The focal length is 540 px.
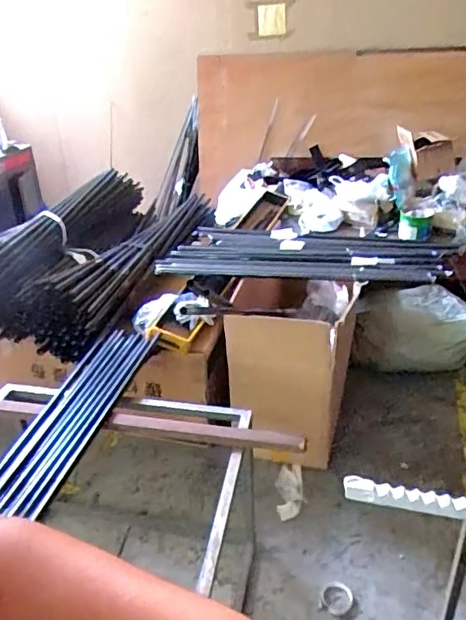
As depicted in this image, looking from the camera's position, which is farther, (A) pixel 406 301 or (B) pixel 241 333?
(A) pixel 406 301

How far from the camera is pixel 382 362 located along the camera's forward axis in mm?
2088

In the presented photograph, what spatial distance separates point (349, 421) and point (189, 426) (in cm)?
86.8

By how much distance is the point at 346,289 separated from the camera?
203.3 cm

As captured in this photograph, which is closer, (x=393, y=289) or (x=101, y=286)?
(x=101, y=286)

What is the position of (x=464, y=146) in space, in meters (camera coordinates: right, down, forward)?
(1.115, -0.791, 2.611)

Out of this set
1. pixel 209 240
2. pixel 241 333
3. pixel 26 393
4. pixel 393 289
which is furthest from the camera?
pixel 393 289

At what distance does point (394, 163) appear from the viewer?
2.26 m

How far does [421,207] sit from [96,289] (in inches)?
50.89

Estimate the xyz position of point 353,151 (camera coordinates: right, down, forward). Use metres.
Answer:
(0.585, -0.771, 2.623)

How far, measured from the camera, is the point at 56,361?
183.0 centimetres

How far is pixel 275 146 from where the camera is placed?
272.9 cm

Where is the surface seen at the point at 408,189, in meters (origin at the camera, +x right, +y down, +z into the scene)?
(0.752, -0.517, 2.319)

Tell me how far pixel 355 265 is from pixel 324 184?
73.5 centimetres

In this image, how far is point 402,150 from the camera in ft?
7.37

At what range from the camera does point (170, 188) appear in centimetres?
281.6

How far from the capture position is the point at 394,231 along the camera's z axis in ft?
7.03

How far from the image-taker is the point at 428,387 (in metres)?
2.00

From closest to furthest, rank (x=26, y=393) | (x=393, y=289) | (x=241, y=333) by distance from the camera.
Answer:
(x=26, y=393), (x=241, y=333), (x=393, y=289)

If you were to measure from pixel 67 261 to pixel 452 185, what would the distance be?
1.50m

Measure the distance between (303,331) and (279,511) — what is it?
57.0 cm

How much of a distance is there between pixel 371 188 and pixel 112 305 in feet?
3.96

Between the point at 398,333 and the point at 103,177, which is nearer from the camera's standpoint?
the point at 398,333
